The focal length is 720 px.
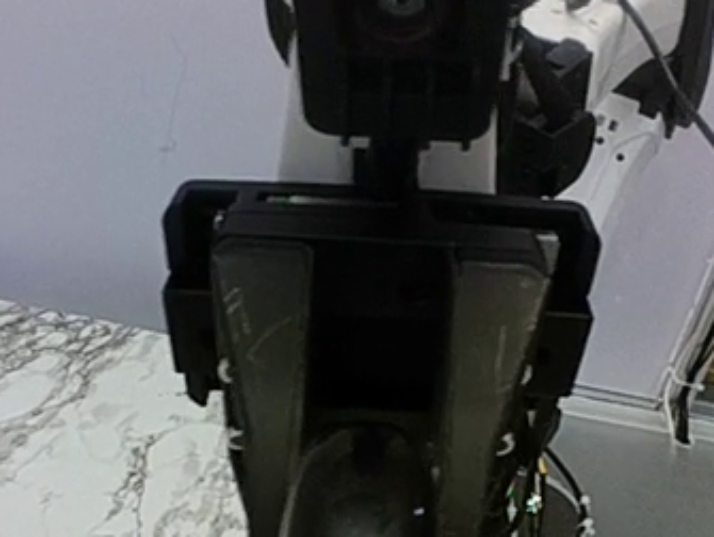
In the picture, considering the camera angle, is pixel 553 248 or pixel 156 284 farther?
pixel 156 284

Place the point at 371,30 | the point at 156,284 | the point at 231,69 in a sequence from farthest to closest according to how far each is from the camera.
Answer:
the point at 156,284, the point at 231,69, the point at 371,30

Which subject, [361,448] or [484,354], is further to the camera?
[484,354]

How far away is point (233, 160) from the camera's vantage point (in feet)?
2.232

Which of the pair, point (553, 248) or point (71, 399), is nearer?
point (553, 248)

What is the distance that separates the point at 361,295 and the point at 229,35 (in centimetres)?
54.2

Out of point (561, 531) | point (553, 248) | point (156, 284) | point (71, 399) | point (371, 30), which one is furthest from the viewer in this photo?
point (156, 284)

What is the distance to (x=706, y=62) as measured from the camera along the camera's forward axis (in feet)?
1.426

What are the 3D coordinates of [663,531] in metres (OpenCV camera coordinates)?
(0.267, 0.221, 0.553)

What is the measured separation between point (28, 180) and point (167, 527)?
422 mm

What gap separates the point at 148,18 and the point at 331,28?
58.8 centimetres

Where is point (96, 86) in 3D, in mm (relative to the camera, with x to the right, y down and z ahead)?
(-252, -181, 660)

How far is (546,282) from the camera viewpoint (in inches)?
5.54

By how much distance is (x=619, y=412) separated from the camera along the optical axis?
71.2cm

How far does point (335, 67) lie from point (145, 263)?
0.648 metres

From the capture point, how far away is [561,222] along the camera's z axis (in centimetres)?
16.6

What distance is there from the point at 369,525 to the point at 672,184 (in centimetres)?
64.7

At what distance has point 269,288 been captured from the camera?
0.138 meters

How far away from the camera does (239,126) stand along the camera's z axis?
668 millimetres

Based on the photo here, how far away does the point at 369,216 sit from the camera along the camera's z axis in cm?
15.6

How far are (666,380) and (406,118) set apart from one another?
0.696 m

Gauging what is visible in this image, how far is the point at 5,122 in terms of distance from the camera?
0.679m

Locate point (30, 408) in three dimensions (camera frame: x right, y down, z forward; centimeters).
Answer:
(-27.2, 11.4, 55.0)
